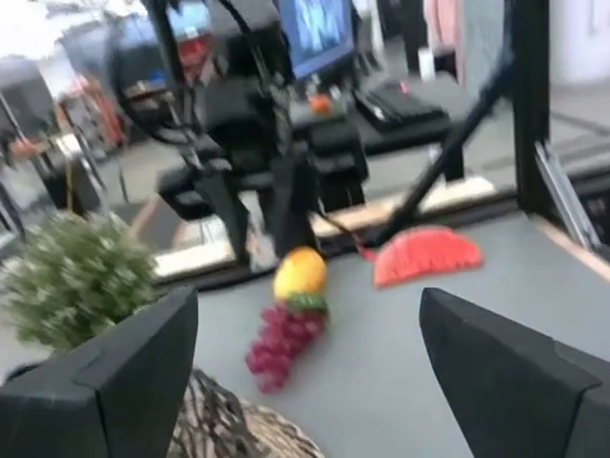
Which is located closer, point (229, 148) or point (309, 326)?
point (229, 148)

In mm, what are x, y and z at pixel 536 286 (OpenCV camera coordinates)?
(269, 68, 498)

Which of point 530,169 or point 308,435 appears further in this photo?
point 530,169

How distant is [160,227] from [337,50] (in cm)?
239.3

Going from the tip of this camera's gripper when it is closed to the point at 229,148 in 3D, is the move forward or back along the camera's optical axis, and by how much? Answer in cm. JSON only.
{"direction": "forward", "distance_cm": 25.4}

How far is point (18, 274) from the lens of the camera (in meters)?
0.415

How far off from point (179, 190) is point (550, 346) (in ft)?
1.150

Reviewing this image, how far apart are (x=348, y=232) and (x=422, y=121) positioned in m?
0.444

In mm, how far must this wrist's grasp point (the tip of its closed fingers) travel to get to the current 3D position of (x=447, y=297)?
34

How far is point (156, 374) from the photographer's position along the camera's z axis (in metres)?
0.076

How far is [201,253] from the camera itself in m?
0.761

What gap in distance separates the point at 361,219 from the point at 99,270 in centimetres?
44.8

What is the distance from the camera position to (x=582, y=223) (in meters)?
0.562

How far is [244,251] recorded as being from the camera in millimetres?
360

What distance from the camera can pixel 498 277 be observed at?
1.734ft

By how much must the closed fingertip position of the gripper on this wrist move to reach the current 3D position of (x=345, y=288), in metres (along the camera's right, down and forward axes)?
(0.053, 0.063, 0.474)

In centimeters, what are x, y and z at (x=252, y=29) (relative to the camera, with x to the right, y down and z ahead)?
(-4.4, -16.5, 33.8)

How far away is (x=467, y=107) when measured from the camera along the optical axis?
100.6 centimetres

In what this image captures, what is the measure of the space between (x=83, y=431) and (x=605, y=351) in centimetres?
47.1

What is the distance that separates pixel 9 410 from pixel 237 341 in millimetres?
516

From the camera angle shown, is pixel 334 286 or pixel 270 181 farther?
pixel 334 286

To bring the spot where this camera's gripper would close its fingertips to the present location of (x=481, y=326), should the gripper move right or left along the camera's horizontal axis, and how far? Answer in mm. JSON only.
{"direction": "right", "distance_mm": 33}

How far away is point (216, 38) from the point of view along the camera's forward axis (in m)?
0.344

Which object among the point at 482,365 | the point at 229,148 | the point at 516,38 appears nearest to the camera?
the point at 482,365

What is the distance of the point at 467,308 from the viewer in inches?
3.66

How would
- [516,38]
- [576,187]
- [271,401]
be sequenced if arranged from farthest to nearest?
[576,187], [516,38], [271,401]

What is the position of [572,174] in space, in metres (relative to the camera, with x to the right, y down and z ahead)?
(0.419, -0.085, 0.678)
